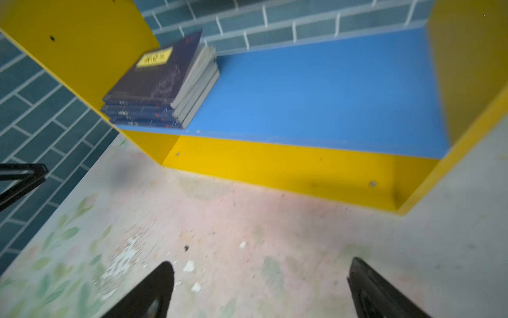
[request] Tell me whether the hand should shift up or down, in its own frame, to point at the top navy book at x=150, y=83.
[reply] up
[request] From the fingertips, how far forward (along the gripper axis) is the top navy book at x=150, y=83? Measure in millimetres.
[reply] 256
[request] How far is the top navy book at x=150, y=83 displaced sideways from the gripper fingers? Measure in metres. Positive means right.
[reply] -0.177
